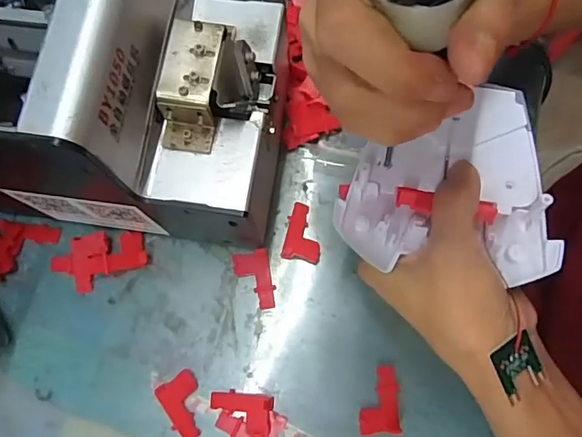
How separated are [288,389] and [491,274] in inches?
5.57

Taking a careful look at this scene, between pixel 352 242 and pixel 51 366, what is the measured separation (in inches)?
8.15

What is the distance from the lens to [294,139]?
0.321 metres

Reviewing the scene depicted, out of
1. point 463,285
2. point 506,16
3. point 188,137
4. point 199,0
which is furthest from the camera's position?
point 199,0

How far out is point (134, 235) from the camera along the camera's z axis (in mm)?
309

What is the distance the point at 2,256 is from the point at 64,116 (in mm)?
171

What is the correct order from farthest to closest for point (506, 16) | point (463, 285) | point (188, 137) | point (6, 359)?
point (6, 359), point (188, 137), point (463, 285), point (506, 16)

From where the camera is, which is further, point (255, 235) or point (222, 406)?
point (255, 235)

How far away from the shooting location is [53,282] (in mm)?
308

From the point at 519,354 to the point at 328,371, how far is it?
11.7 cm

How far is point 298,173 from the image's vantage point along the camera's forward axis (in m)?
0.321

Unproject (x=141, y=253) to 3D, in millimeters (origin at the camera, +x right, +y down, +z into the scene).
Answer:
(-96, 23, 303)

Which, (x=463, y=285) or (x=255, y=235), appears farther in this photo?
(x=255, y=235)

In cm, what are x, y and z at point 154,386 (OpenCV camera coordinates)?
(-8.3, 10.2, 28.5)

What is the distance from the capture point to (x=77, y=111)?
179 mm

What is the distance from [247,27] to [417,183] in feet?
0.410

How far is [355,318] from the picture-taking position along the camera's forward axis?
292 mm

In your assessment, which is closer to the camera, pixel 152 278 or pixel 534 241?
pixel 534 241

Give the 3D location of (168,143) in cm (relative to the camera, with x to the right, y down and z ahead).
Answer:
(-6.2, -3.8, 24.1)

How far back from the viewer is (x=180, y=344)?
0.293 metres

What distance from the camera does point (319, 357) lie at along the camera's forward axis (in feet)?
0.945

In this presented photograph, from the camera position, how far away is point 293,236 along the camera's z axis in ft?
0.992
